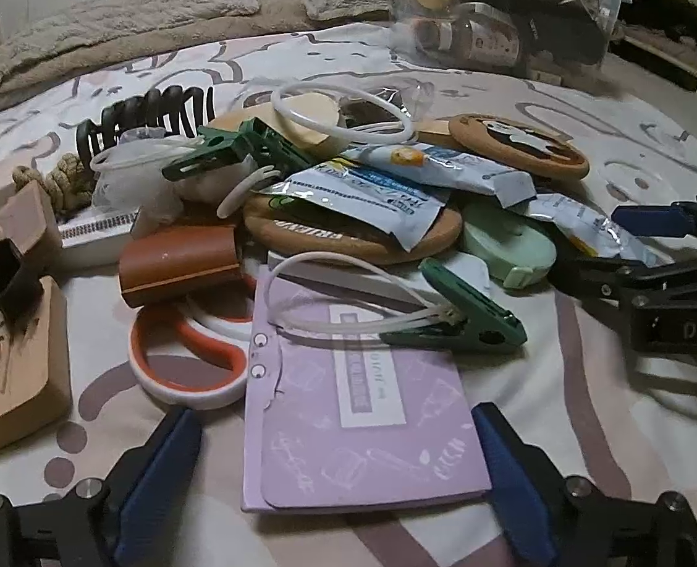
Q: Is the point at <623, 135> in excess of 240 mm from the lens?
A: Yes
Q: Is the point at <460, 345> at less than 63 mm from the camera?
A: No
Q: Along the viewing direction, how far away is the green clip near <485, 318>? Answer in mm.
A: ~116 mm
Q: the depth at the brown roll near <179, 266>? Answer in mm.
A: ~125 mm
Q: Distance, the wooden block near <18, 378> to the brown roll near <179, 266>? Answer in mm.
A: ~76 mm
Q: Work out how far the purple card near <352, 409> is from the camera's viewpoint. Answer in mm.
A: ~101 mm
